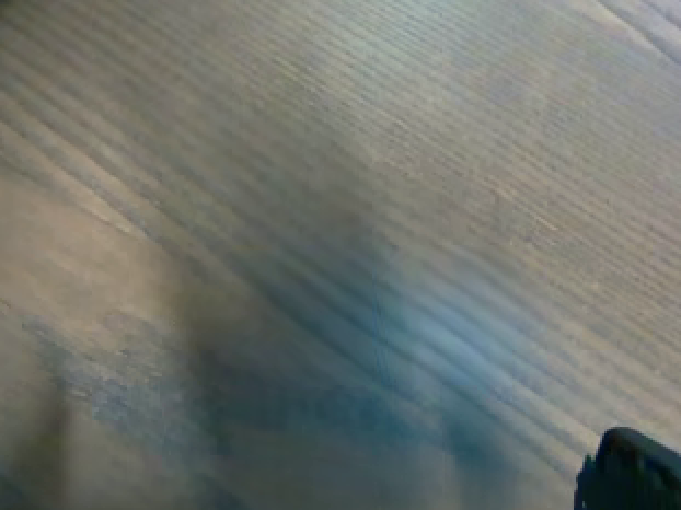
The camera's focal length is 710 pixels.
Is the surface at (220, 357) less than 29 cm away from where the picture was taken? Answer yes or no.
Yes
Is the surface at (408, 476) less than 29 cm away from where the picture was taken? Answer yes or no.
Yes
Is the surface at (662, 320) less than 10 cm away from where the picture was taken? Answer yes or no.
No
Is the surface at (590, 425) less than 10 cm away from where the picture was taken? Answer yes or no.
No
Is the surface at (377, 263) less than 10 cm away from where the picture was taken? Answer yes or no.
No
